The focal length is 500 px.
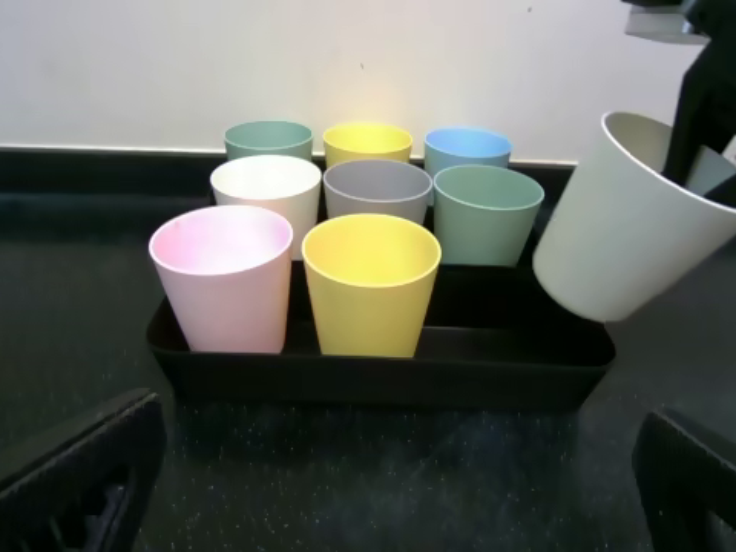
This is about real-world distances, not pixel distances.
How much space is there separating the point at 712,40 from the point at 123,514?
0.803ft

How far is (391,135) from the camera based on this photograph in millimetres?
443

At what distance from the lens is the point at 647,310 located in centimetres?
38.0

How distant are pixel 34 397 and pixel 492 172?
33.1cm

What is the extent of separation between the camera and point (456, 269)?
330mm

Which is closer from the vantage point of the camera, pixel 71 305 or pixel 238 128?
pixel 71 305

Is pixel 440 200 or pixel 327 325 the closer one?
pixel 327 325

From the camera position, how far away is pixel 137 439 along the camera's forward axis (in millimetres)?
88

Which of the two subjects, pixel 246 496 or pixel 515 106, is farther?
pixel 515 106

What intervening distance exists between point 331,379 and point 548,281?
12.6 centimetres

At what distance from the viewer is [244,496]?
240 millimetres

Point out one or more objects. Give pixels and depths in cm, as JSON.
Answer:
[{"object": "white cup", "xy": [638, 216], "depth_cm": 20.1}]

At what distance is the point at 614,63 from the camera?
1.460ft

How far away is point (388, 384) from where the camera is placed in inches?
10.82

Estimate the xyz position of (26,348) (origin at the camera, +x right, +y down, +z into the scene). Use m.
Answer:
(-0.220, 0.047, 0.321)

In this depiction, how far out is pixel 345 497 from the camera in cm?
24.2

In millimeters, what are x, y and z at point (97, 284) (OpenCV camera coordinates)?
(-207, 7, 382)

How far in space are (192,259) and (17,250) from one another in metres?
0.229
